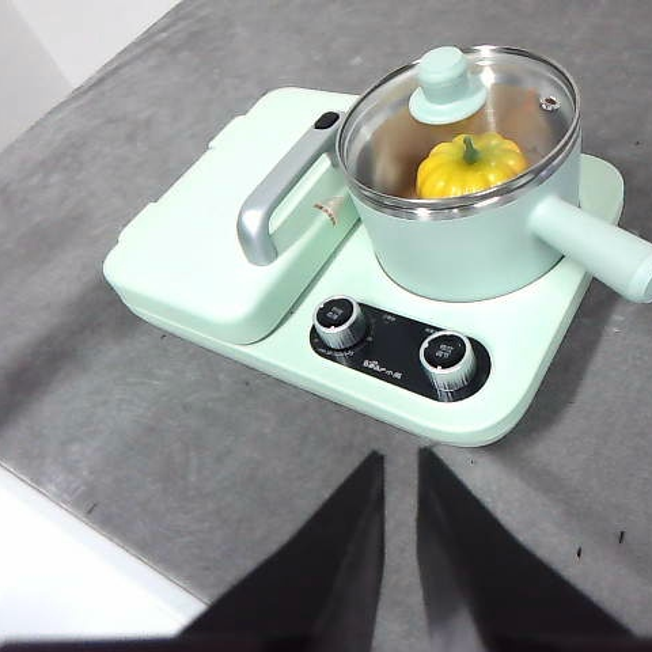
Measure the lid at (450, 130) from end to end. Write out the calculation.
Real span ≈ 15.2 cm
Edge pixels: (343, 166), (577, 90)
Span in the image = sqrt((577 - 343)^2 + (166 - 90)^2) = 246 px
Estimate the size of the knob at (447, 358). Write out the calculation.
Real span ≈ 3.7 cm
Edge pixels: (447, 332), (447, 390)
Span in the image = 390 - 332 = 58 px
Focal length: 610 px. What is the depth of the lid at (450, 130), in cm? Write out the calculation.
Distance from the camera = focal length * real span / span in the image = 610 * 15.2 / 246 = 37.7 cm
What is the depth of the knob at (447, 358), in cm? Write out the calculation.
Distance from the camera = focal length * real span / span in the image = 610 * 3.7 / 58 = 38.9 cm
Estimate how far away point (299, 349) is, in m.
0.43
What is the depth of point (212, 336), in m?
0.45
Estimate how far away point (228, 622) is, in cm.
6.8
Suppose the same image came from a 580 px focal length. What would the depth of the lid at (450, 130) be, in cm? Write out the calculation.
Distance from the camera = focal length * real span / span in the image = 580 * 15.2 / 246 = 35.8 cm
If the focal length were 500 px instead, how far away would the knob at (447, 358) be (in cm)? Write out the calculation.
Distance from the camera = focal length * real span / span in the image = 500 * 3.7 / 58 = 31.9 cm
